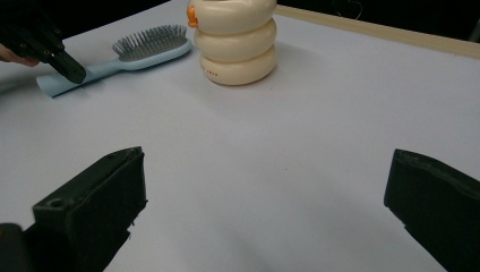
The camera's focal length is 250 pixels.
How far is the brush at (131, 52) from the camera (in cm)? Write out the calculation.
Physical span ≈ 22.1 cm
Endpoints: (39, 84), (185, 35)
Span in the image = sqrt((185 - 39)^2 + (84 - 35)^2) = 154 px
Distance = focal length * physical span / span in the image = 250 * 22.1 / 154 = 35.9 cm
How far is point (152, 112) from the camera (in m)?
0.30
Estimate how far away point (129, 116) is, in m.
0.30
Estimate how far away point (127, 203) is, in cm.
7.5
